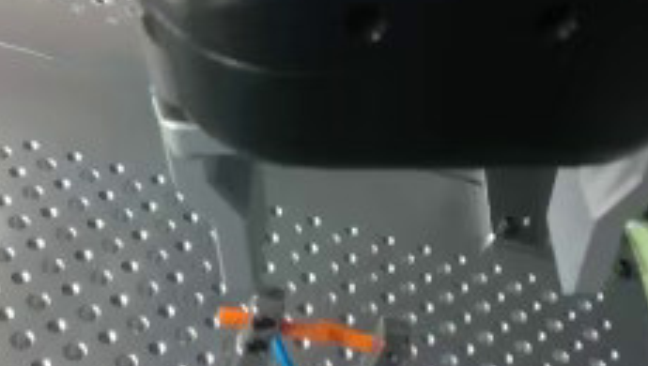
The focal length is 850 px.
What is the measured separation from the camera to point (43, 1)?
501 millimetres

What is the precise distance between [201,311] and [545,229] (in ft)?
0.69

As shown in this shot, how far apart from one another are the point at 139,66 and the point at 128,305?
170mm

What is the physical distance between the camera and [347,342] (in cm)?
16.9

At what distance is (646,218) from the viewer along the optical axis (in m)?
0.53

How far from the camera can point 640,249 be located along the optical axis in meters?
0.50

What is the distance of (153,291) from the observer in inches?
14.70

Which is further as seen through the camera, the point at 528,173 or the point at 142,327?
the point at 528,173

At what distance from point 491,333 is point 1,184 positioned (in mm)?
238

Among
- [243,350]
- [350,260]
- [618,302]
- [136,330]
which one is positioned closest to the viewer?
[243,350]

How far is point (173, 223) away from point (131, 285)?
4.5 centimetres

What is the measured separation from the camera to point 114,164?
0.42m

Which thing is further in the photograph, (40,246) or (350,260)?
(350,260)

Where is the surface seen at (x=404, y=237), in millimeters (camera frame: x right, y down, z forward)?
(42, 29, 444)

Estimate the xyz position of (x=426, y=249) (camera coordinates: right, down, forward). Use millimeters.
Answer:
(54, 35, 444)

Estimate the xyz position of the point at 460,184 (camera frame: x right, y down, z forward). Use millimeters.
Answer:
(79, 1, 492)

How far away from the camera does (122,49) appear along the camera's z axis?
490mm

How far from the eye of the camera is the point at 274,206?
0.43 metres

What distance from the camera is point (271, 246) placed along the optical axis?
40.9 centimetres

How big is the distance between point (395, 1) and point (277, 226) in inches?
13.70

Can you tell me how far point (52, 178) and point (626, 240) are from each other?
12.70 inches

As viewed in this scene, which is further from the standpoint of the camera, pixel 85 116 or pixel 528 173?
pixel 528 173

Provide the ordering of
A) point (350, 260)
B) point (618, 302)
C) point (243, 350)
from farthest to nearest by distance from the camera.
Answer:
point (618, 302) → point (350, 260) → point (243, 350)
